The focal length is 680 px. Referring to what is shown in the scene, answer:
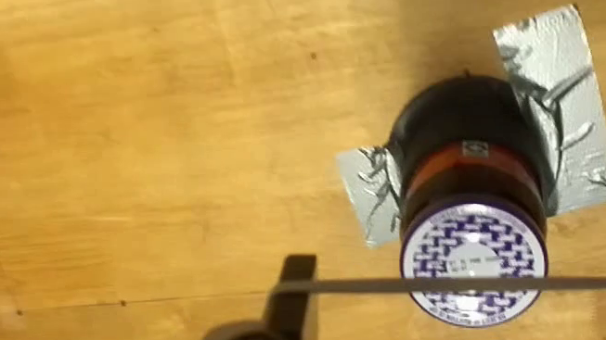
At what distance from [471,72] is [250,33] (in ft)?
0.443

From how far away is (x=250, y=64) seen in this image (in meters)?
0.426

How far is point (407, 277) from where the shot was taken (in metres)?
0.310

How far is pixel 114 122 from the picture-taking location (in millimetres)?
464

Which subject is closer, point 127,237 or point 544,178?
point 544,178

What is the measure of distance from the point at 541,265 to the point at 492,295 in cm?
2.9

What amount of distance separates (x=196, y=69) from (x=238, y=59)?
2.9cm

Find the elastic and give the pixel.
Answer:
(601, 283)

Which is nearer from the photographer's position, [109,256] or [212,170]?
[212,170]

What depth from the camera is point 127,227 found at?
498mm

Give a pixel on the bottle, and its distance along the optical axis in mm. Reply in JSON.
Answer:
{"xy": [473, 233], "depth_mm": 291}

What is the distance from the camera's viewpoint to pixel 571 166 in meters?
0.404

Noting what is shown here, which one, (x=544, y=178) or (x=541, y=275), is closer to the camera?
(x=541, y=275)

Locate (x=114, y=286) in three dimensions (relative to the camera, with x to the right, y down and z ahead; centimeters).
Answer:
(-13.9, 8.8, 52.3)

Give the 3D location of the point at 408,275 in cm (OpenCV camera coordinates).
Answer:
(4.9, 4.9, 31.0)

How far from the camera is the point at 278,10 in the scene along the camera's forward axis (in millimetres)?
408

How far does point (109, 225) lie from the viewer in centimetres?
50.0

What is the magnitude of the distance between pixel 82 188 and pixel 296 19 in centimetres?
19.9

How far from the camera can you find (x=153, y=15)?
1.400 ft
